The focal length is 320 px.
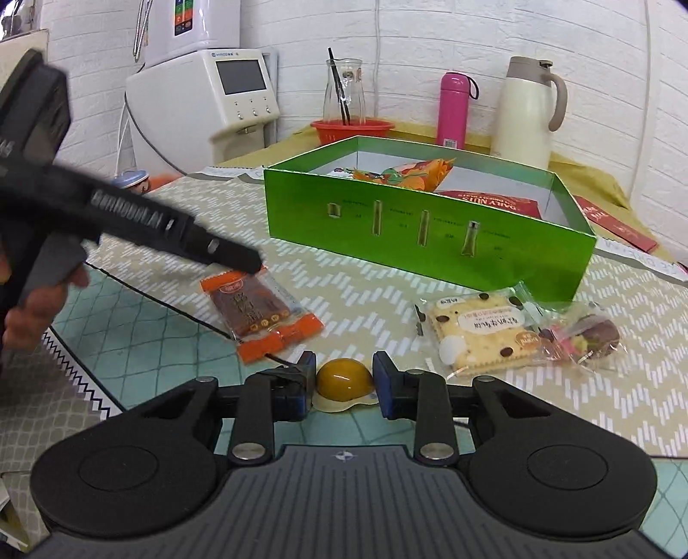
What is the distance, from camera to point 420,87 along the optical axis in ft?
2.083

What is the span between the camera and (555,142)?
56.1cm

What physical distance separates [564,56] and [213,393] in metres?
0.813

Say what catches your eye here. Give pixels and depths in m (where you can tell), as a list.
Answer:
- biscuit packet (477, 336): 0.177 m
- cream thermos jug (527, 112): 0.474 m
- pink bottle (454, 110): 0.570 m
- small yellow jelly cup (344, 379): 0.131 m
- green box (426, 234): 0.230 m
- red bowl (353, 129)

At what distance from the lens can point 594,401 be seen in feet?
0.461

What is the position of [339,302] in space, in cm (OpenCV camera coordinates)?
(-0.4, 1.5, 22.3)

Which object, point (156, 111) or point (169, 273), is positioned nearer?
point (169, 273)

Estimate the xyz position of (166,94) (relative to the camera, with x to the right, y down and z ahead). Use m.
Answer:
(-0.469, -0.486, 0.642)

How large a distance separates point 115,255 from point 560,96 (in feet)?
2.300

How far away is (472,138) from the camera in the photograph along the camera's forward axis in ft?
2.079

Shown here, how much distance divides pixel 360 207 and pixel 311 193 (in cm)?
4.5

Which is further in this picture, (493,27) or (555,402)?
(493,27)

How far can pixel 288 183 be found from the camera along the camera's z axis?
26.2cm

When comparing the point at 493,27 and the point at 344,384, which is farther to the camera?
the point at 493,27

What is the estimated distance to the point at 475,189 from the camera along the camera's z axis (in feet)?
1.248

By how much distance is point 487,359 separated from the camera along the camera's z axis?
6.47 inches

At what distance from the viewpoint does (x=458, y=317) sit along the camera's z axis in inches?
7.52

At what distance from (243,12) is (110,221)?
976mm
